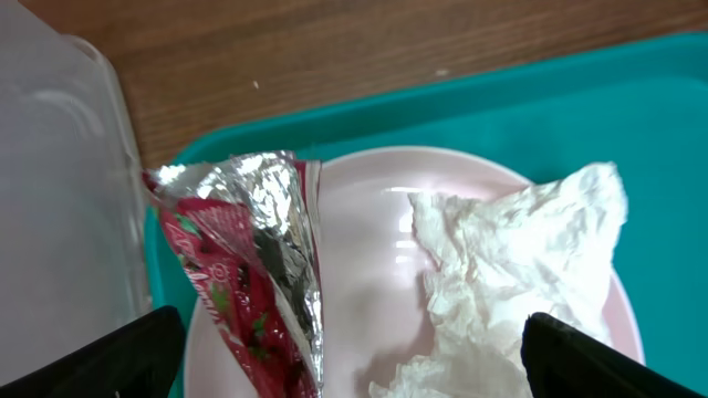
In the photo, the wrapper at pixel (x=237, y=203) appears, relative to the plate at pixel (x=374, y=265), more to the left.
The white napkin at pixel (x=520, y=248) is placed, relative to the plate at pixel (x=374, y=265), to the right in this shot.
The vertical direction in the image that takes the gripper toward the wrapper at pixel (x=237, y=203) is up.
